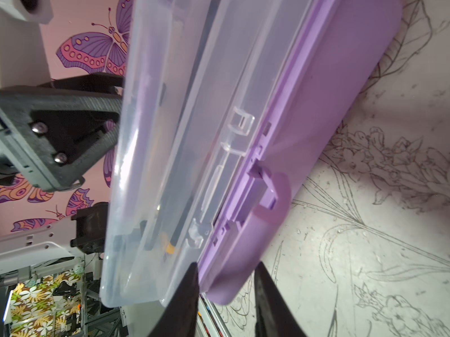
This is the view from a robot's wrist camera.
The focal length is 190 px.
Q: fingers -> the lilac handle: lateral, vertical, depth (inches)? Return JSON. Count right and up and forward as positive.
A: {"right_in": 0.3, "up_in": 0.3, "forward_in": -0.2}
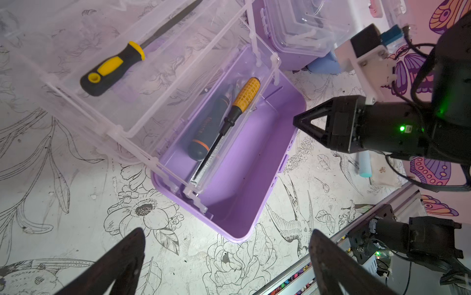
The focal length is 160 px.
Q: fingers -> the screwdriver @ (x=247, y=93): lateral, vertical, depth (inches)? Return JSON. Use signs: + is right and up and forward.
A: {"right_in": 1.2, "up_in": 1.5, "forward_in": 7.9}
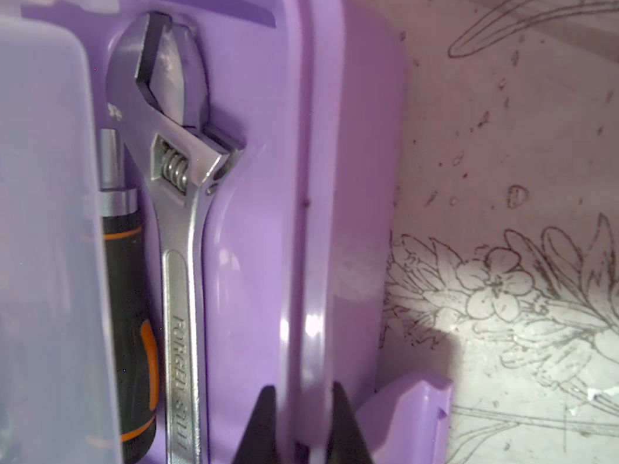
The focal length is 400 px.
Q: fingers -> the lilac toolbox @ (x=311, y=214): lateral, vertical, depth (inches)? Return JSON. Count right and up and forward as positive.
A: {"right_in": 0.1, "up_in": 2.0, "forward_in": 0.0}
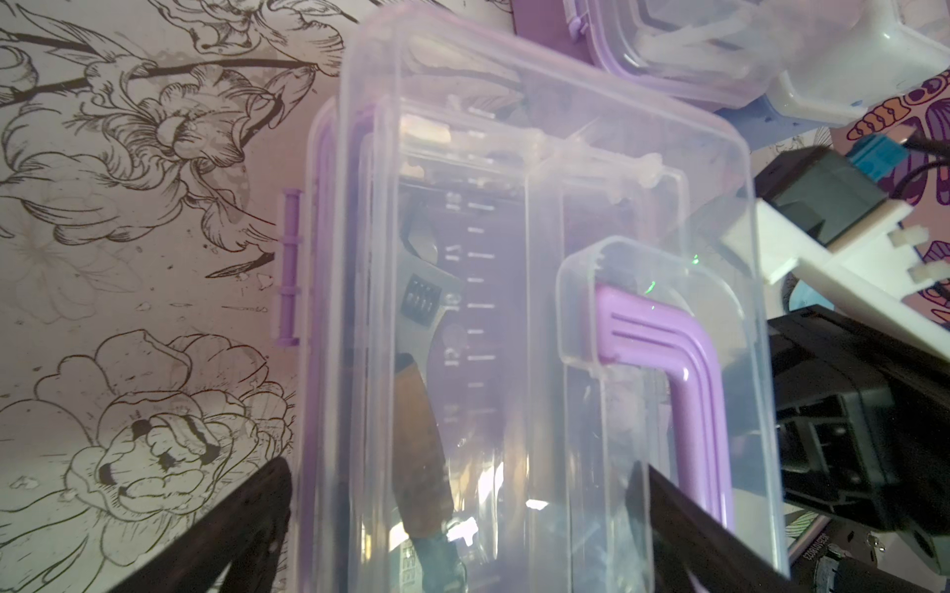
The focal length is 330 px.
Q: fingers -> the lid @ (x=707, y=50): lateral, vertical, depth (inches)? Return JSON. Count right and up and forward as positive.
A: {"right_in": 5.4, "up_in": 4.6, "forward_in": 6.2}
